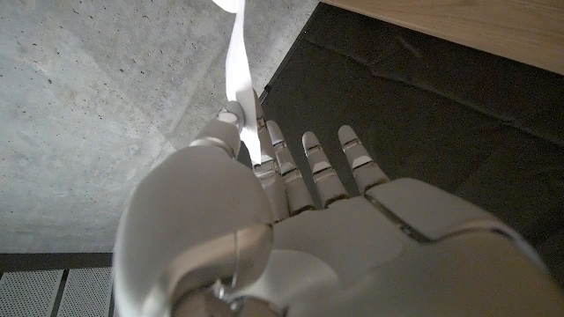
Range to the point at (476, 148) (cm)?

around 31.1 cm

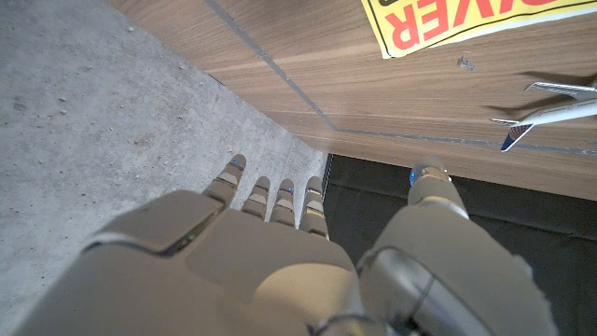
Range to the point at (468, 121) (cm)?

around 32.0 cm

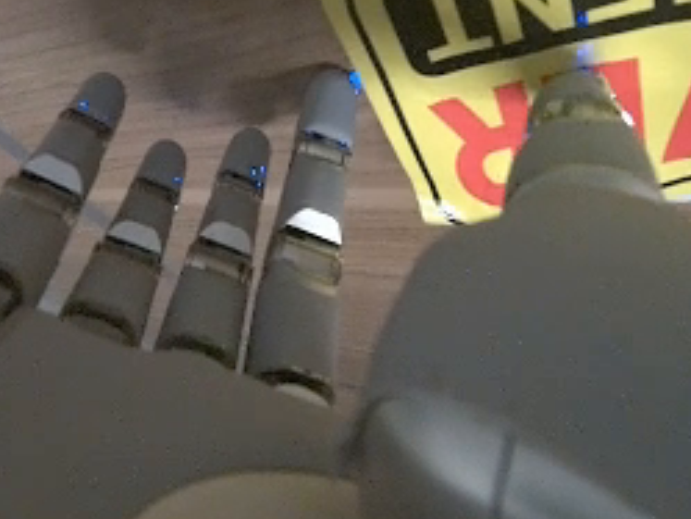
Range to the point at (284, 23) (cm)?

around 16.2 cm

